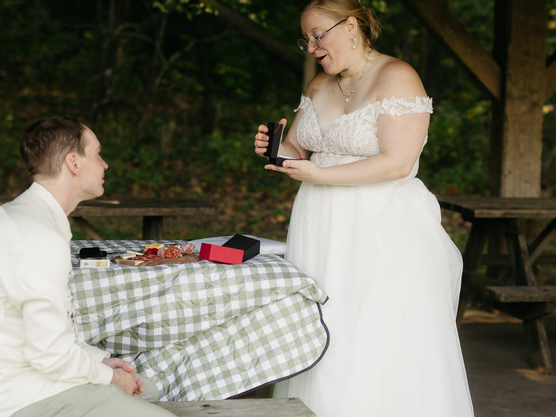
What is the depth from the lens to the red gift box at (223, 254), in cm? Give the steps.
Edges: (200, 250), (242, 257)
Actual size across the line of sight ≈ 16.7 cm
Apparent size = sqrt((242 - 200)^2 + (257 - 250)^2) = 43 px
Focal length ≈ 630 px
Distance from the camera = focal length * actual size / apparent size = 630 * 16.7 / 43 = 244.7 cm
